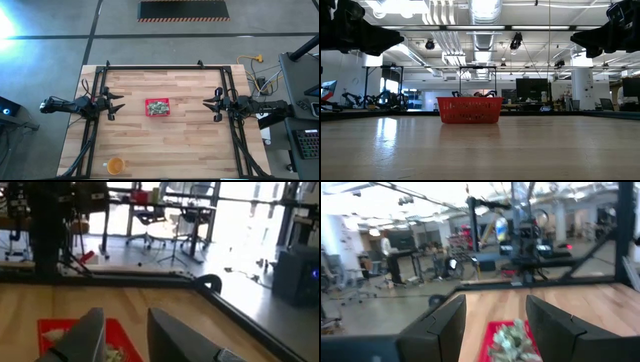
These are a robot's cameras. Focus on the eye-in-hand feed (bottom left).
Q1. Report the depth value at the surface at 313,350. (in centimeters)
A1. Around 254.5 cm

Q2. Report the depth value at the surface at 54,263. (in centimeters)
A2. Around 71.4 cm

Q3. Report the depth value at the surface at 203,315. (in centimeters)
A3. Around 67.9 cm

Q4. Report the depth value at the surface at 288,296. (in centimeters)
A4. Around 349.6 cm

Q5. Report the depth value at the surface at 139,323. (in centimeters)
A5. Around 59.3 cm

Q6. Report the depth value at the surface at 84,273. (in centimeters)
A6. Around 75.6 cm

